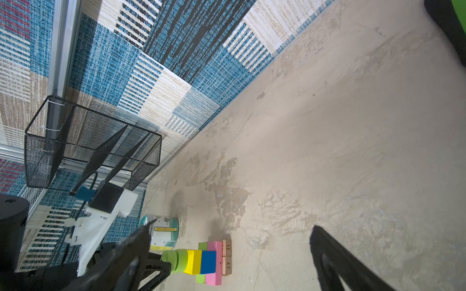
(1) Please state the horizontal and vertical adjustment that aligns the gripper's axis with the tan bar located at column 228, row 265. Reply in plain English.
Solution: The offset is 0.2 cm to the left and 21.9 cm down.
(2) Estimate the distance between the camera and the tan bar located at column 228, row 265. Reply in plain English.
Solution: About 28.6 cm from the camera.
